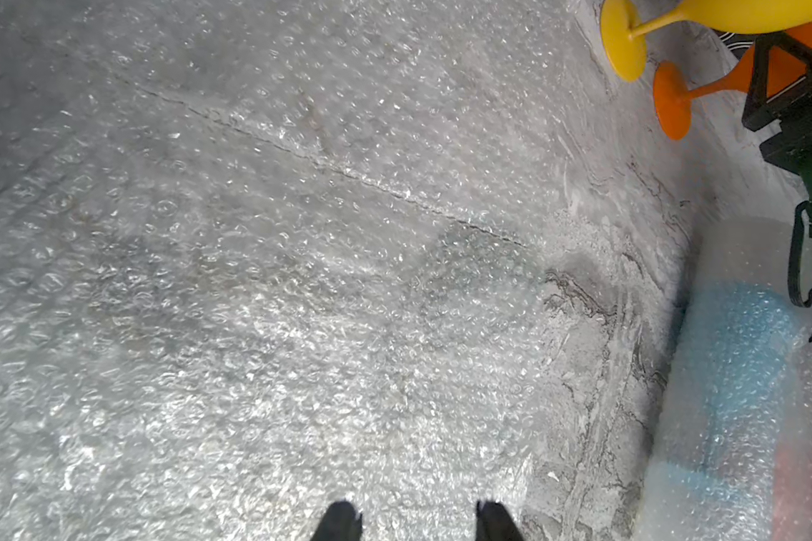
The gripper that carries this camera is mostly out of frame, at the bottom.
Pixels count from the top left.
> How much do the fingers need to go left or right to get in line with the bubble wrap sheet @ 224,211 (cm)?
Looks like 9.2 cm left.
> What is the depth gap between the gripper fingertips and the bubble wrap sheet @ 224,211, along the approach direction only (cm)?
Still 14.6 cm.
